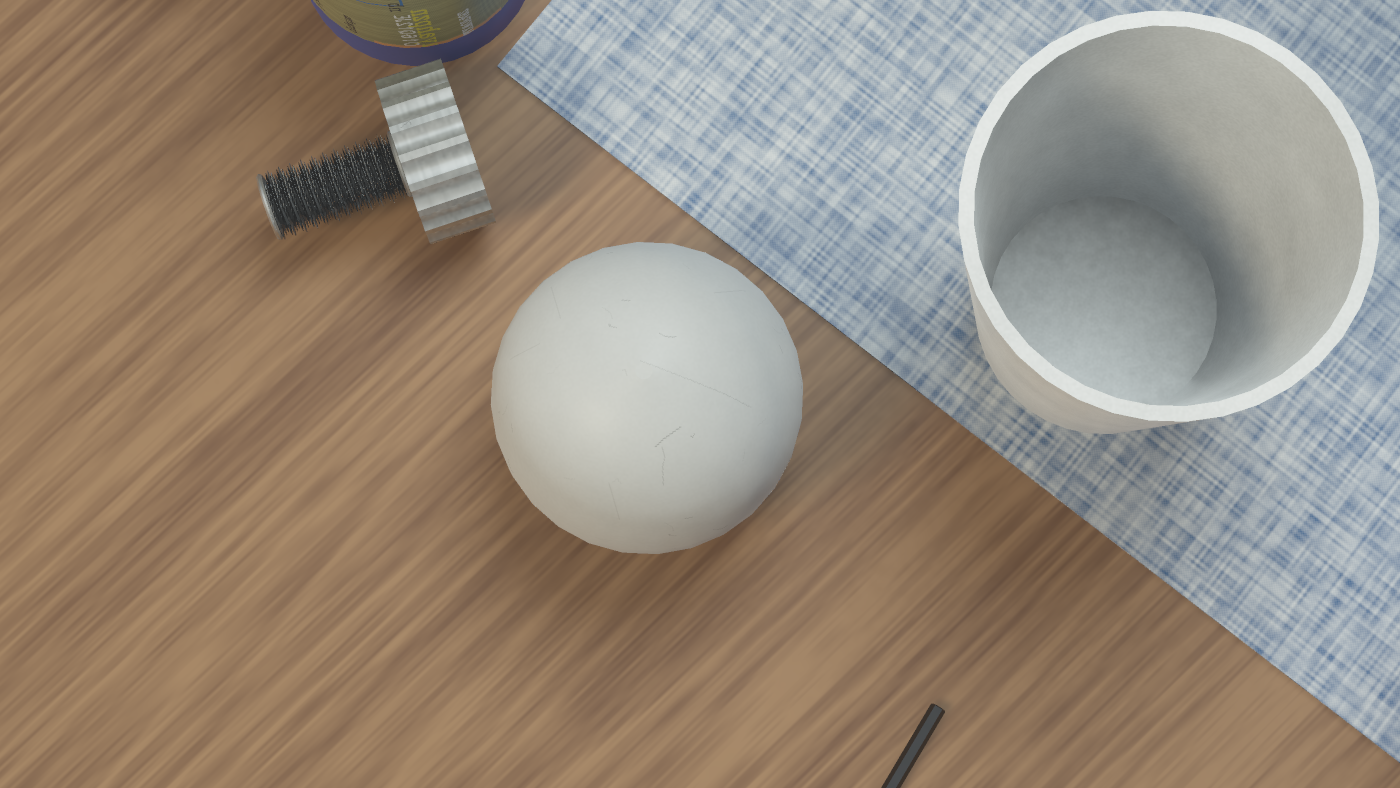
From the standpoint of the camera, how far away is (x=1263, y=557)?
0.636 m

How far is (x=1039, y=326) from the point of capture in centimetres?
64.1

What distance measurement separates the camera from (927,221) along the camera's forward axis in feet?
2.128

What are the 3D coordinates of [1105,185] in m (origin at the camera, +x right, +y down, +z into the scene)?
(0.091, -0.047, 0.639)

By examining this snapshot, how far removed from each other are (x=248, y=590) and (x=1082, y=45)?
0.223 meters

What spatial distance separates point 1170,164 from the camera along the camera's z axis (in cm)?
62.0

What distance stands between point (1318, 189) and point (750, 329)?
0.118 m

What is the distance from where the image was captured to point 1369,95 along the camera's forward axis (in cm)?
65.3

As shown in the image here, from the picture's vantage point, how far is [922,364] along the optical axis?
643 mm

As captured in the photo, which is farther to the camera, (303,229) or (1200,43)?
(303,229)

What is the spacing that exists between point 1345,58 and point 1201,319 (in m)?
0.071

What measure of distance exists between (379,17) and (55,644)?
15.7cm

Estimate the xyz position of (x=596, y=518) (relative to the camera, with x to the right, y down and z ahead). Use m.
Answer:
(-0.021, 0.026, 0.590)

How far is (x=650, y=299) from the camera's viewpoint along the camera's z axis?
583mm

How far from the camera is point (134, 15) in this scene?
65.8 centimetres

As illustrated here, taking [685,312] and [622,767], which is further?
[622,767]

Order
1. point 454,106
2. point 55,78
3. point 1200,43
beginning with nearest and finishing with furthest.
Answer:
1. point 1200,43
2. point 454,106
3. point 55,78
